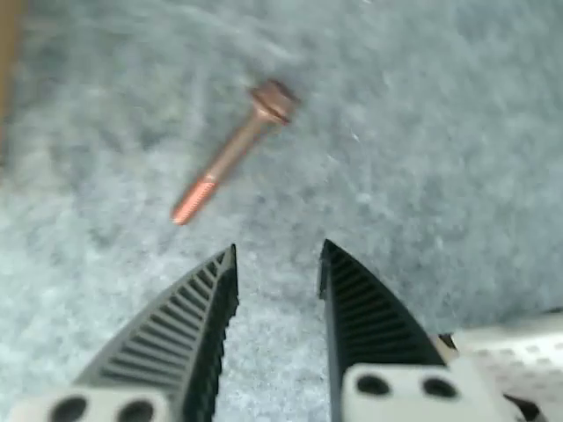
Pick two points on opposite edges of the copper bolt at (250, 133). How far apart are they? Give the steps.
True span ≈ 6.1 cm
Endpoints: (204, 204), (283, 85)
Apparent span = √((283 − 204)² + (204 − 85)²) = 143 px
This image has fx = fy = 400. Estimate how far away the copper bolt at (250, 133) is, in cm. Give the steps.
Depth = focal length × true span ÷ apparent span = 400 × 6.1 ÷ 143 = 17.1 cm
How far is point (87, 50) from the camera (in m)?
0.163
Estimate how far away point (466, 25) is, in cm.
14.8
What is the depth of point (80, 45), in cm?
16.3
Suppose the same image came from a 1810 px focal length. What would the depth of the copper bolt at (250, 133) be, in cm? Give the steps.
Depth = focal length × true span ÷ apparent span = 1810 × 6.1 ÷ 143 = 77.2 cm
